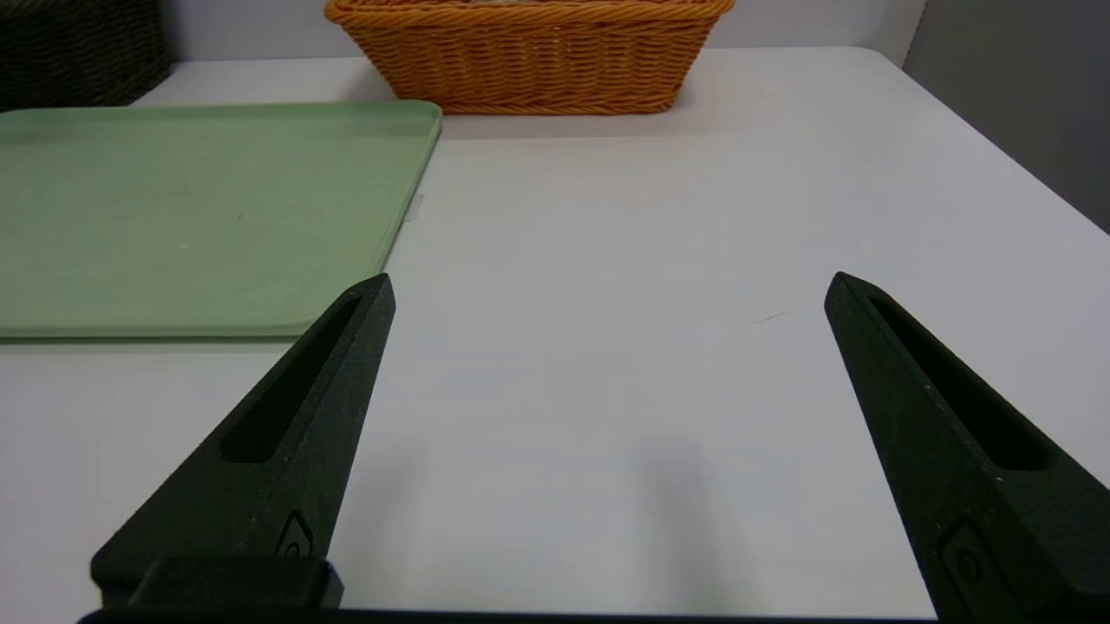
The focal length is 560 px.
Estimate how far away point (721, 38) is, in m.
0.57
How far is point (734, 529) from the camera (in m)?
0.19
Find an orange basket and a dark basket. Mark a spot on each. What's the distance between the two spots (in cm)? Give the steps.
Orange basket: at (495, 57), depth ≈ 41.6 cm
Dark basket: at (82, 46), depth ≈ 45.7 cm
Gap in the image plane ≈ 34.4 cm
Depth gap = 45.7 − 41.6 = 4.1 cm
Straight-line distance = √(gap in the image plane² + depth gap²) = √(34.4² + 4.1²) = 34.6 cm
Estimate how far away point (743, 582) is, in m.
0.18
